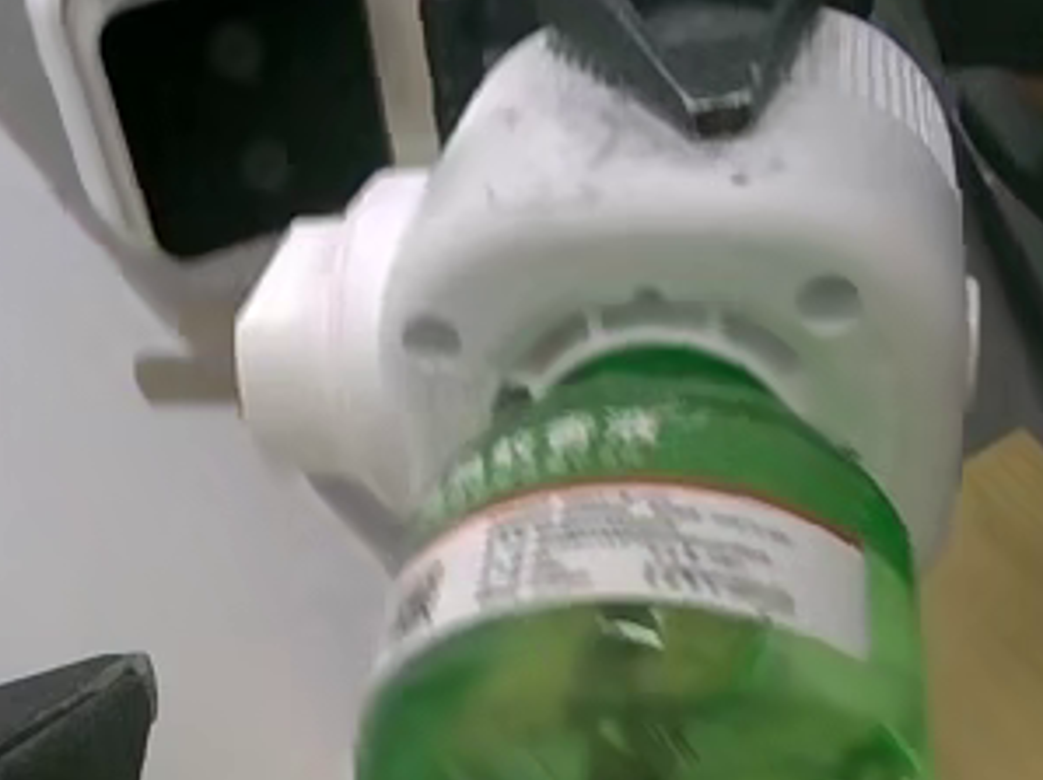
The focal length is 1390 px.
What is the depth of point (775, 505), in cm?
9.6
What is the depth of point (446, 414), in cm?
12.6
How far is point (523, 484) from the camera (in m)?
0.10
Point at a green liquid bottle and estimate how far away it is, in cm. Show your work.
Location: (642, 736)
Opposite edges: (386, 654), (918, 654)
Apparent size = 918 - 386 = 532 px
True size ~ 3.7 cm
Distance from the camera = focal length * true size / apparent size = 1390 * 3.7 / 532 = 9.7 cm
